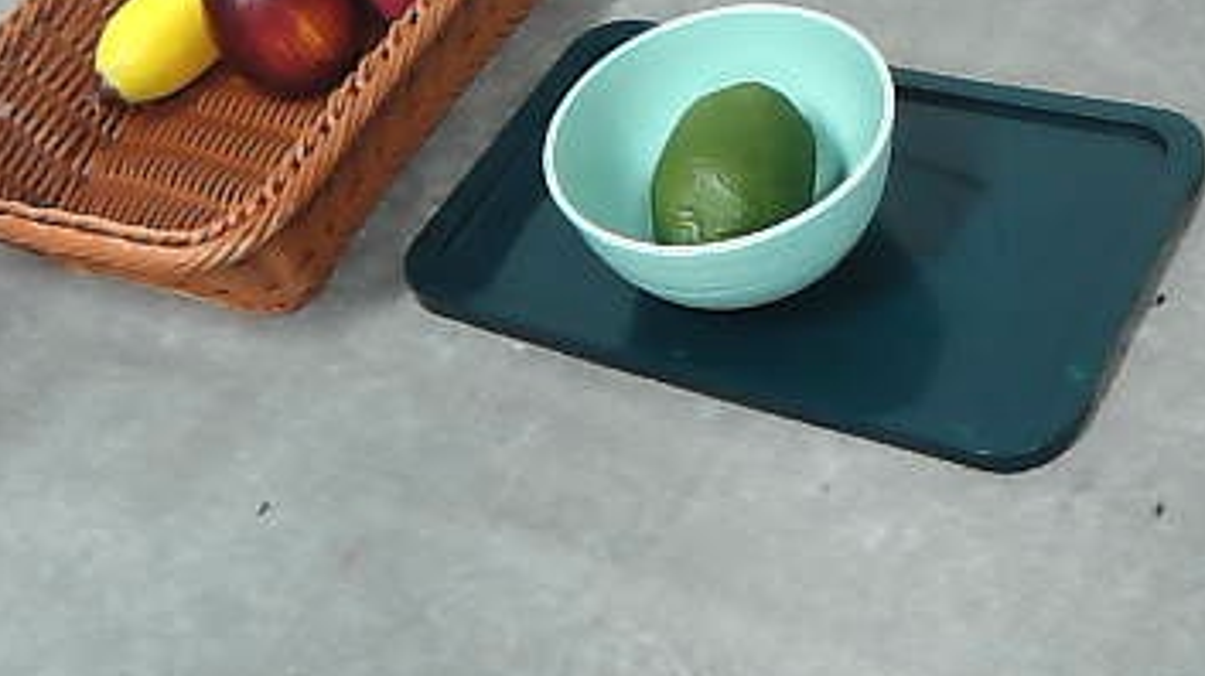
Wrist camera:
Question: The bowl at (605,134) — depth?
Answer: About 53.4cm.

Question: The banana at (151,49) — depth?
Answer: About 62.9cm.

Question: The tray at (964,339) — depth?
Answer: About 51.0cm.

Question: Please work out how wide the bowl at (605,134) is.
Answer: 11.5cm wide.

